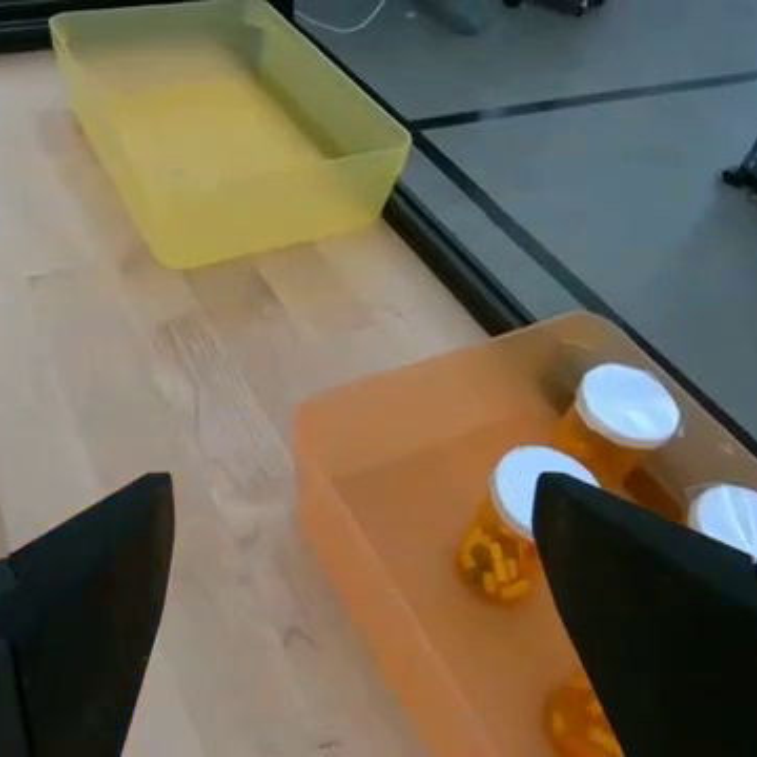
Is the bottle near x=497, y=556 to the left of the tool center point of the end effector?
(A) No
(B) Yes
(A)
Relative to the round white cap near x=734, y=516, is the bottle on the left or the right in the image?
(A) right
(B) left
(B)
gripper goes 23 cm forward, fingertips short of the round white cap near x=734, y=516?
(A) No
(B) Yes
(A)
